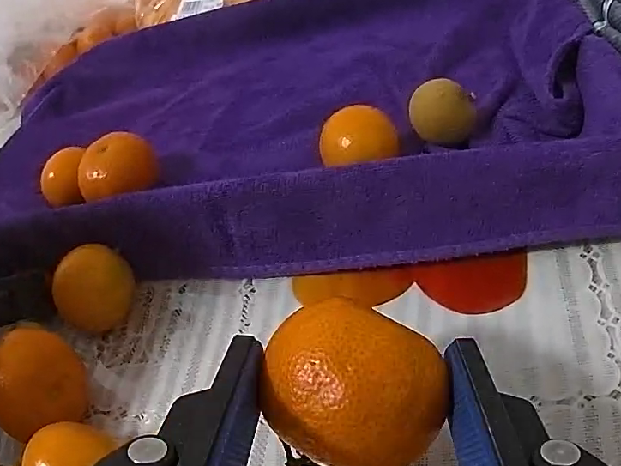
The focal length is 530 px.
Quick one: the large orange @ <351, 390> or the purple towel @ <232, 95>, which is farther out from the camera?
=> The purple towel is farther.
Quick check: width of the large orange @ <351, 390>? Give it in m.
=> About 0.040 m across.
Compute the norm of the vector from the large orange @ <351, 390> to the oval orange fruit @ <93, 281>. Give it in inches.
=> I get 5.0 in.
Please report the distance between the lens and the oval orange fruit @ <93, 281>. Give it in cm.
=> Around 18.2 cm.
